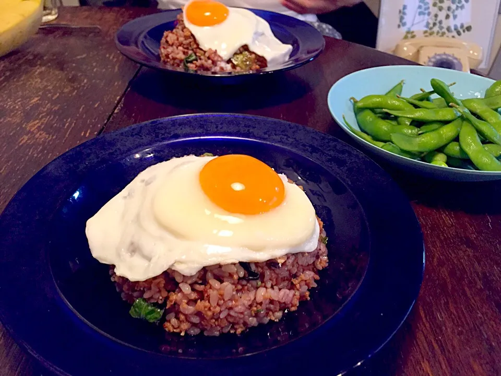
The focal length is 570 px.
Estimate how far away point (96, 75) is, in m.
0.606
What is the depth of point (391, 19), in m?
0.957
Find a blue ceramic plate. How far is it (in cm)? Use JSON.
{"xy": [157, 23], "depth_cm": 65.8}
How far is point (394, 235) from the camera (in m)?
0.367
